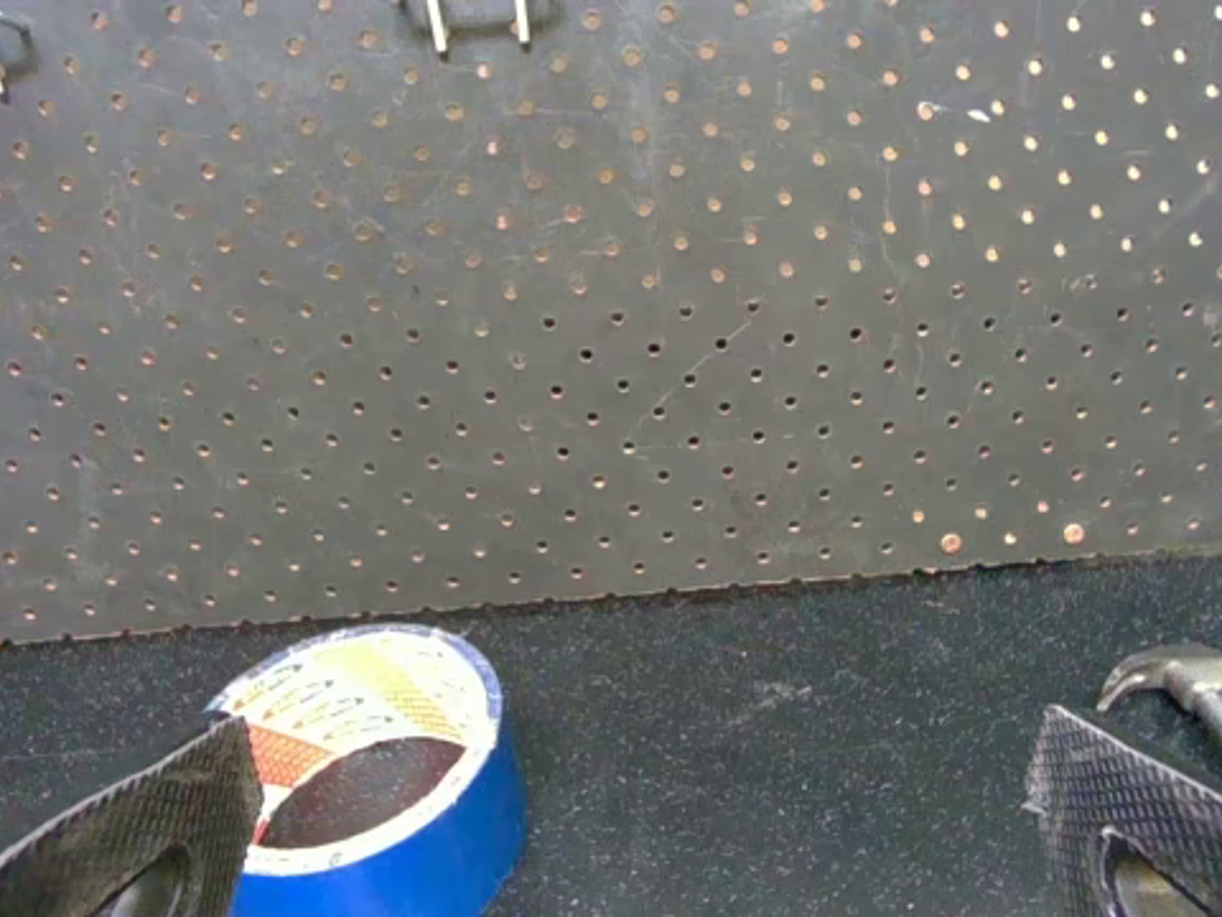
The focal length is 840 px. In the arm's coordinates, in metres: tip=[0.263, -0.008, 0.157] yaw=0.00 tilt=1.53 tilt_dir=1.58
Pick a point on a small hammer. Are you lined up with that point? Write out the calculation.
Small hammer: pixel (1210, 694)
Spot straight below the gripper: below the picture
Offset right in the picture ≈ 0.173 m
Offset up in the picture ≈ 0.130 m
Picture right, in the arm's axes = (cos(yaw), sin(yaw)) = (cos(0.00), sin(0.00)) = (1.000, 0.000)
Picture up, in the arm's axes = (-sin(yaw), cos(yaw)) = (0.000, 1.000)
Move = offset right × picture right + offset up × picture up = 0.173 × (1.000, 0.000) + 0.130 × (0.000, 1.000) = (0.173, 0.130) m
Goal = tip + move = (0.263, -0.008) + (0.173, 0.130) = (0.436, 0.122) m
Length of the move = √(0.173² + 0.130²) = 0.216 m
Lined up (within 0.02 m)? 0.216 ≥ 0.02, so no
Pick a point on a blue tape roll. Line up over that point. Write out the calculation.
Blue tape roll: pixel (370, 765)
Spot straight below the gripper: below the picture
Offset right in the picture ≈ -0.109 m
Offset up in the picture ≈ 0.123 m
Picture right, in the arm's axes = (cos(yaw), sin(yaw)) = (cos(0.00), sin(0.00)) = (1.000, 0.000)
Picture up, in the arm's axes = (-sin(yaw), cos(yaw)) = (0.000, 1.000)
Move = offset right × picture right + offset up × picture up = -0.109 × (1.000, 0.000) + 0.123 × (0.000, 1.000) = (-0.109, 0.123) m
Goal = tip + move = (0.263, -0.008) + (-0.109, 0.123) = (0.154, 0.115) m
Length of the move = √((-0.109)² + 0.123²) = 0.164 m
Lined up already (within 0.02 m)? 0.164 ≥ 0.02, so no
